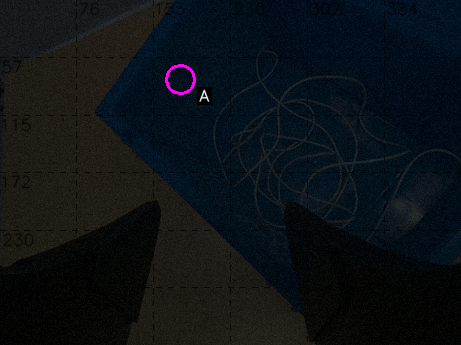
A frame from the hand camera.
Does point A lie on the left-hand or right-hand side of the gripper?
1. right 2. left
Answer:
2.
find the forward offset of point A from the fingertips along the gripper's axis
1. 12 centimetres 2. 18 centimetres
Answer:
1.
